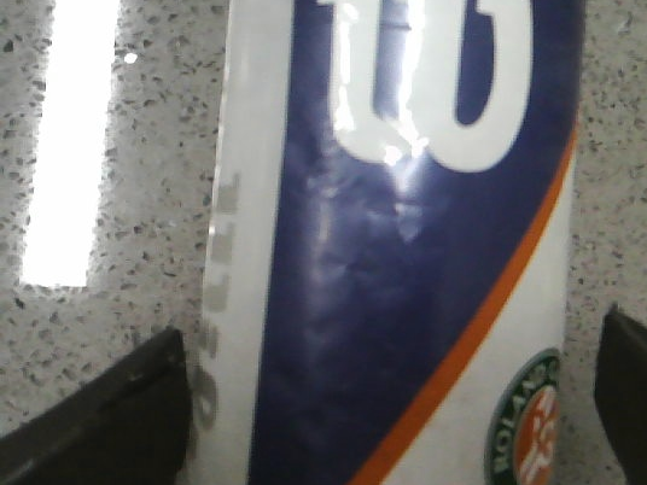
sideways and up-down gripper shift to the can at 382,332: 0.3 cm left and 2.7 cm up.
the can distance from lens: 7.9 cm.
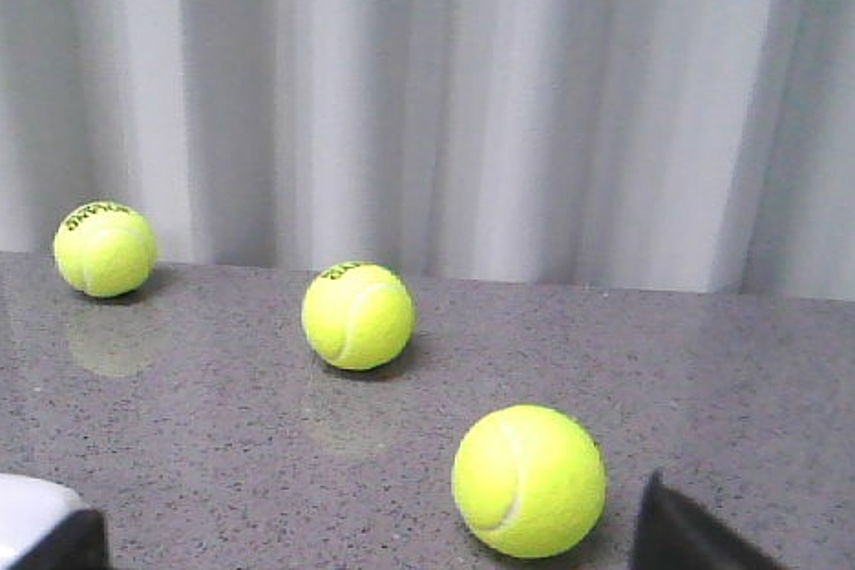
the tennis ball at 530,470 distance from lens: 37.5 cm.
